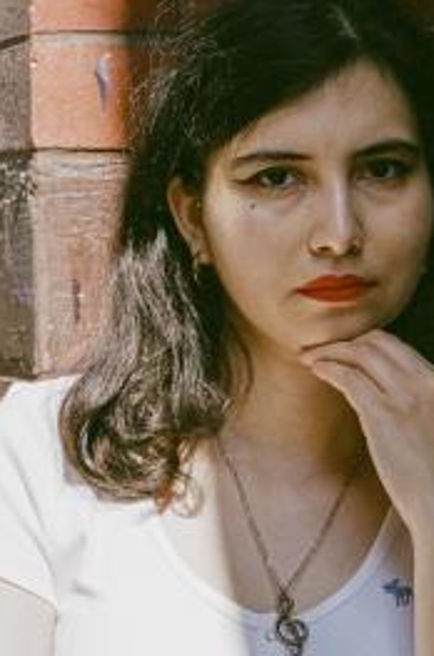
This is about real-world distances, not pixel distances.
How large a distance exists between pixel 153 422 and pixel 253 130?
0.31 metres

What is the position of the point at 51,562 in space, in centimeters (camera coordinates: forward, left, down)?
(199, 16, 22)

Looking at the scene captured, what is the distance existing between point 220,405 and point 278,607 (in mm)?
260

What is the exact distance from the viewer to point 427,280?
7.75 ft

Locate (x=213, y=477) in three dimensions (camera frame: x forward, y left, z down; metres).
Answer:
(2.11, 0.00, 0.15)

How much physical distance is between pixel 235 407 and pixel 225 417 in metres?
0.02

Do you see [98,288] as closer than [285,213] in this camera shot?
No

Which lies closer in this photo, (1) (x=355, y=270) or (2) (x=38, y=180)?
(1) (x=355, y=270)

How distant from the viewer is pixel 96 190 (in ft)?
8.33

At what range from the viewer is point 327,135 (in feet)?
6.72

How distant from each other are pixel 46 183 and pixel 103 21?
0.21 m

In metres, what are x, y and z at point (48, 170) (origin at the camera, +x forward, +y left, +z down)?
(2.52, 0.20, -0.19)

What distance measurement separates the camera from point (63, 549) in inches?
78.7

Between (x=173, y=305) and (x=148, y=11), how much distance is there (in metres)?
0.48

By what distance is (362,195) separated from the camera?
6.78 ft

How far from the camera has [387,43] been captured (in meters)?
2.13

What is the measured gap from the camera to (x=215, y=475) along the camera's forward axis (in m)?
2.11

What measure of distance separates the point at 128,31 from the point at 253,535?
2.44 ft

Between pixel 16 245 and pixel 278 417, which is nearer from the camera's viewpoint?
pixel 278 417

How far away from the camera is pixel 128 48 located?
8.31 ft

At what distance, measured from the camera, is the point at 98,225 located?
2.54 metres
